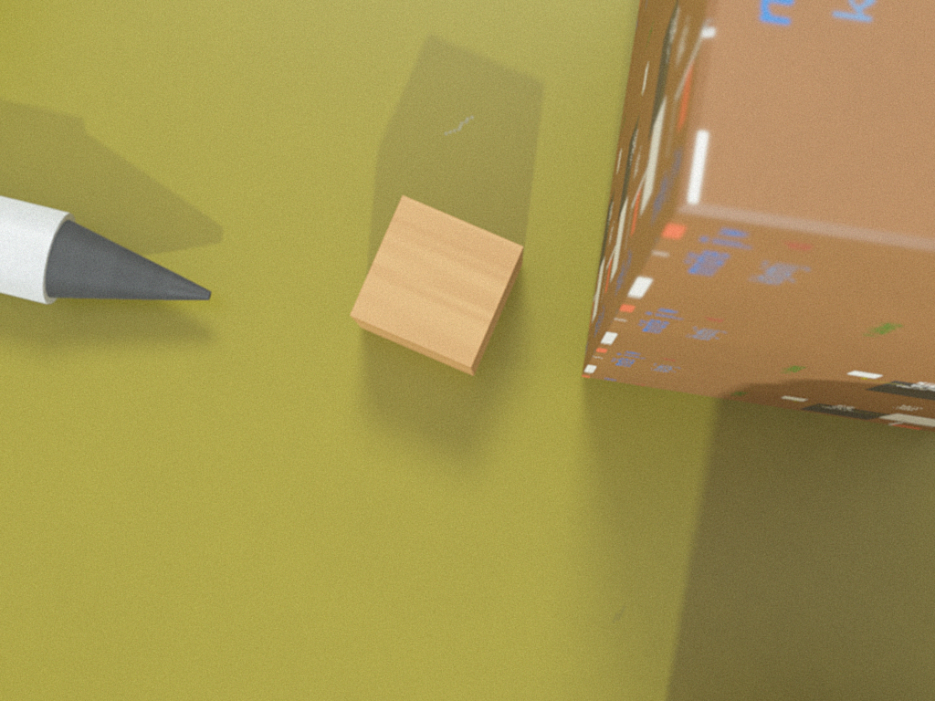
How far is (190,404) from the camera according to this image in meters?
0.339

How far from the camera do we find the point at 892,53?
140 millimetres

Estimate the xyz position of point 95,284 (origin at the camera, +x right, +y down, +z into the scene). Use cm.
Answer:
(-6.9, -1.2, 32.8)

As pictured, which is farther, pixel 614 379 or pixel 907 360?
pixel 614 379

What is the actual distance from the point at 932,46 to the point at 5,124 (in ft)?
0.792

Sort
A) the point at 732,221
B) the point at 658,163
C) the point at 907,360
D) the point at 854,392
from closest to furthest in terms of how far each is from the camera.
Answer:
the point at 732,221, the point at 658,163, the point at 907,360, the point at 854,392

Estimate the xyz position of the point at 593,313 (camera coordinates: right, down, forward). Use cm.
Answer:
(2.3, -0.7, 32.7)

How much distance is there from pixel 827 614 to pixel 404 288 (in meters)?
0.100

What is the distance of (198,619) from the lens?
336 millimetres

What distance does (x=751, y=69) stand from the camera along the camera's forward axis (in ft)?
0.460

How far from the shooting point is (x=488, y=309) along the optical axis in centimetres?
31.6

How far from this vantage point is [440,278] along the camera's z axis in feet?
1.038

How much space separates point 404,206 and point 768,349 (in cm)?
10.2

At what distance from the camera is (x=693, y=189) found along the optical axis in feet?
0.458

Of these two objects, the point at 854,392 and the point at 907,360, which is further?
the point at 854,392

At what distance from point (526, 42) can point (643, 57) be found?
7.3cm

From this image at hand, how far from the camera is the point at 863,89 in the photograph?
5.51 inches
